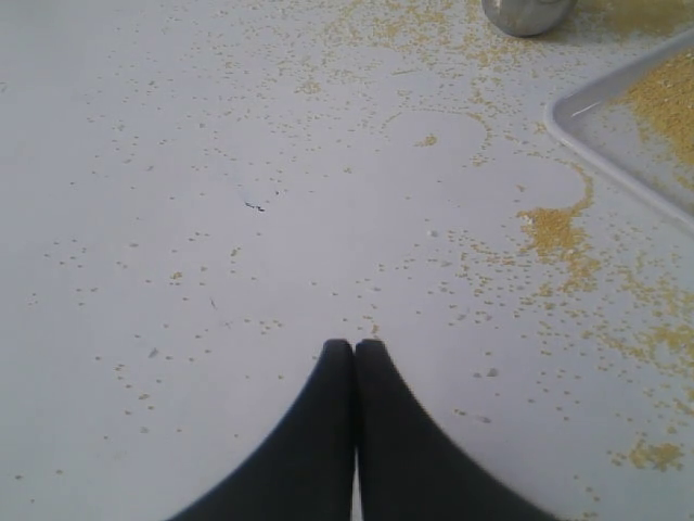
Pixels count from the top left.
[request] Estimate how far from the lens the white tray at 607,137 is. Round it.
[reply] 0.33 meters
[request] Is the gap between the camera and point 455,396 smaller than 0.1 meters?
[reply] No
[request] How far is point 536,217 from where the picture was taken? Round it.
[reply] 0.30 meters
